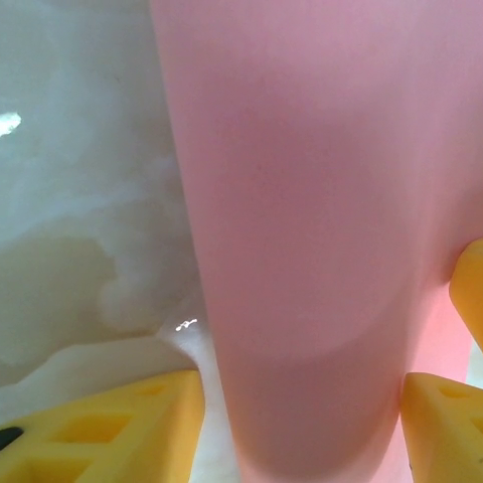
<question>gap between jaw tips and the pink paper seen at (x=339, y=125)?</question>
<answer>60 millimeters in a straight line.</answer>
